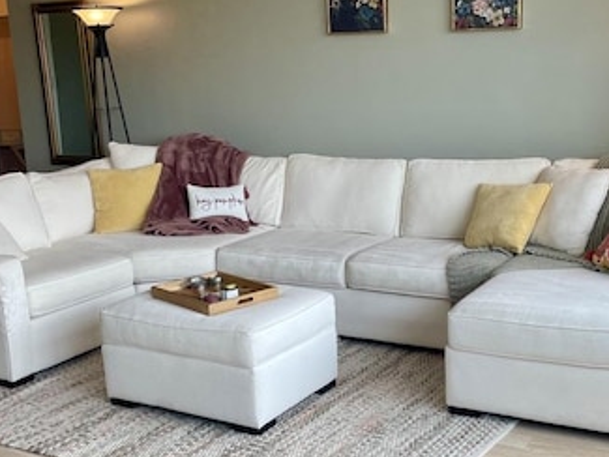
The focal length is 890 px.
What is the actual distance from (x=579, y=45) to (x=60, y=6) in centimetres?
359

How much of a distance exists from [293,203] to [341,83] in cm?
81

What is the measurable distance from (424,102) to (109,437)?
2644 millimetres

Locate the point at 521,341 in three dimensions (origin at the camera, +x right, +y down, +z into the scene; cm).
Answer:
(77, 40, 309)

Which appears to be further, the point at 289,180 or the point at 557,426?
the point at 289,180

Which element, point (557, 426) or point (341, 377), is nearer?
point (557, 426)

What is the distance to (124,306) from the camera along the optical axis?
350cm

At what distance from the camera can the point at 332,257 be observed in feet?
13.9

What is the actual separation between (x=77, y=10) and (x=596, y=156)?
3404 millimetres

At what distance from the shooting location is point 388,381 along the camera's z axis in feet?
12.2

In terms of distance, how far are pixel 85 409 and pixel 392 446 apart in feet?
4.23

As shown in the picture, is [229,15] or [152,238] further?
[229,15]

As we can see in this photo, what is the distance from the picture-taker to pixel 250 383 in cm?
315

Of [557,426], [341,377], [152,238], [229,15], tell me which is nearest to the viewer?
[557,426]

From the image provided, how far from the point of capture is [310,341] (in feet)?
11.3

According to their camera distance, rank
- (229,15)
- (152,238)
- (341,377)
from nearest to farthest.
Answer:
(341,377) → (152,238) → (229,15)

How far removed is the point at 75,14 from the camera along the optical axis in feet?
19.7

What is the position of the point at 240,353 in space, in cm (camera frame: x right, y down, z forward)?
(-23, 44, 315)

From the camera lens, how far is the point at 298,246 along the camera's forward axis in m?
4.43

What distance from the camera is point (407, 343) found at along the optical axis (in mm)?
4086

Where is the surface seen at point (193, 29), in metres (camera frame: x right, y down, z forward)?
(-0.70, -1.27, 5.73)

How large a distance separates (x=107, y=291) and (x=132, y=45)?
2.35m

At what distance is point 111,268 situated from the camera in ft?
14.0
